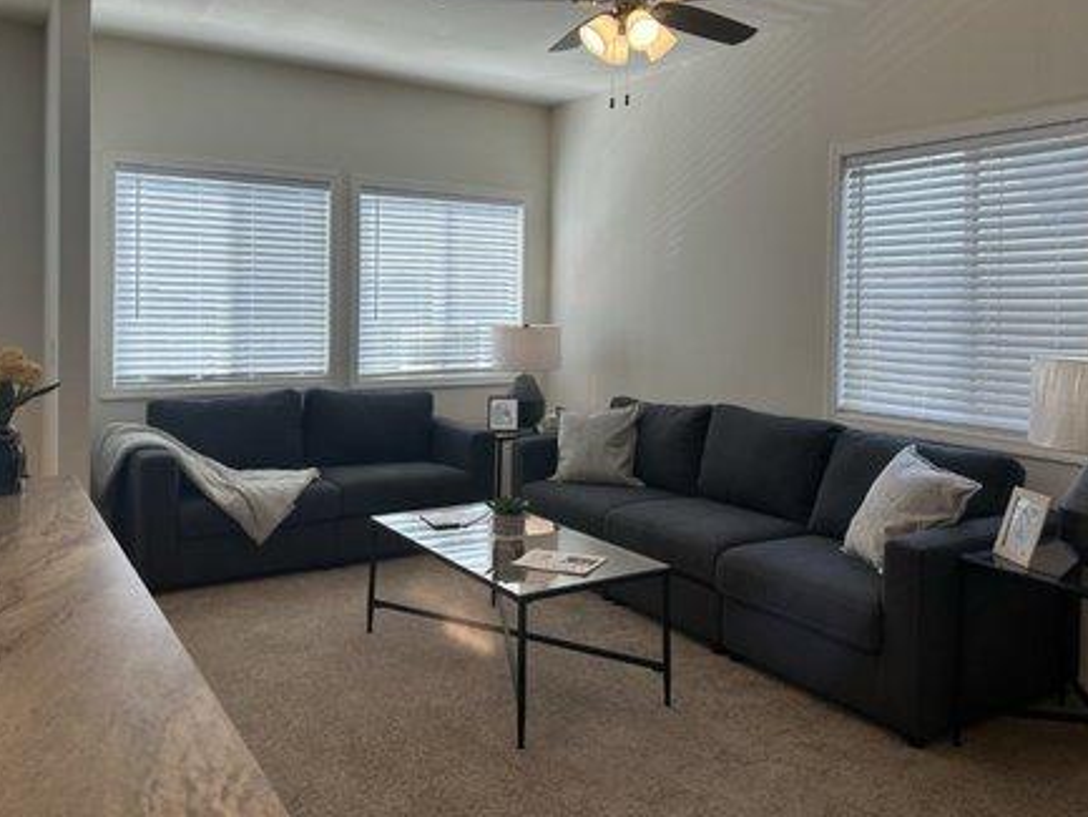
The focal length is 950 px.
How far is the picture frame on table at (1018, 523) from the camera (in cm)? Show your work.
Endpoints: (1034, 491), (1009, 563)
Real size ≈ 23.9 cm
Size in pixels = sqrt((1034 - 1009)^2 + (563 - 491)^2) = 76 px
Distance = focal length * real size / size in pixels = 950 * 23.9 / 76 = 298.8 cm
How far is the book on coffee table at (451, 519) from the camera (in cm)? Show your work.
Endpoints: (422, 521), (490, 512)
Real size ≈ 28.3 cm
Size in pixels = sqrt((490 - 422)^2 + (521 - 512)^2) = 69 px
Distance = focal length * real size / size in pixels = 950 * 28.3 / 69 = 389.6 cm
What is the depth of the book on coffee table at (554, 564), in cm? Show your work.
Endpoints: (515, 559), (599, 568)
Real size ≈ 29.1 cm
Size in pixels = sqrt((599 - 515)^2 + (568 - 559)^2) = 84 px
Distance = focal length * real size / size in pixels = 950 * 29.1 / 84 = 329.1 cm
